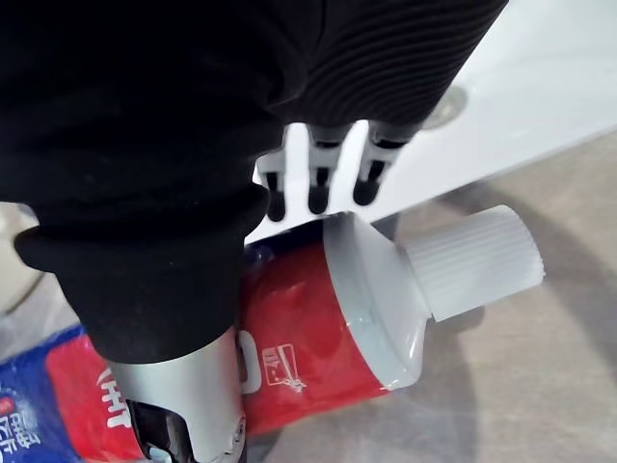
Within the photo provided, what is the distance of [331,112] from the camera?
7.9cm

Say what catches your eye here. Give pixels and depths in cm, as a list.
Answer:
- white ribbed cap (472, 260): 10.3 cm

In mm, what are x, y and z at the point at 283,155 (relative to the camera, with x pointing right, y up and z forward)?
(-7, 36, 122)

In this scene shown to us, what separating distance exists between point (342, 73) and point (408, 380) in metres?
0.089

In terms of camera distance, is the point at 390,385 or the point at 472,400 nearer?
the point at 390,385

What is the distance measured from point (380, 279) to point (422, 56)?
0.062 m

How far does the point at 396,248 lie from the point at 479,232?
2.9 centimetres

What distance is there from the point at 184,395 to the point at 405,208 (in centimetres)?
21.9

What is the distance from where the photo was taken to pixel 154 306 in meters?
0.067

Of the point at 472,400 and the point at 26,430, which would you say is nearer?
the point at 26,430

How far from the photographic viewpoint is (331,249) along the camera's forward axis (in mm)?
98

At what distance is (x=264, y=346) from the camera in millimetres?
97

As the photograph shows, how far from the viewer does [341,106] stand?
0.251 ft

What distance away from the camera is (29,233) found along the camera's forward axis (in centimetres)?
6.1

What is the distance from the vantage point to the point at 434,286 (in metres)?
0.105

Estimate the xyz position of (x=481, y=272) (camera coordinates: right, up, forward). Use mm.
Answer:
(64, -11, 104)

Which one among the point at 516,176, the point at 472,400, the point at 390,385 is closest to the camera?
the point at 390,385

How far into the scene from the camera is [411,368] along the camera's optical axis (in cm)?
9.2
